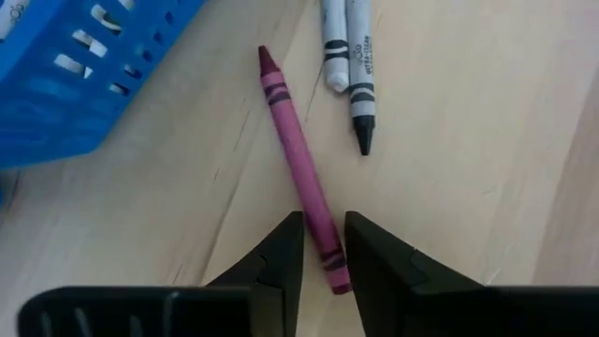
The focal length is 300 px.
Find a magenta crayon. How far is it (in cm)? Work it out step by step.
Pixel: (319, 218)
Edges: (260, 46), (344, 292)
Span in the image = √((344 - 260)² + (292 - 46)²) = 260 px
True span ≈ 9.2 cm
Distance = focal length × true span / span in the image = 300 × 9.2 / 260 = 10.6 cm
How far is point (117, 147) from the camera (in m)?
0.11
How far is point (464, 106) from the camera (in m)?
0.11
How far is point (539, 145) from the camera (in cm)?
10.9
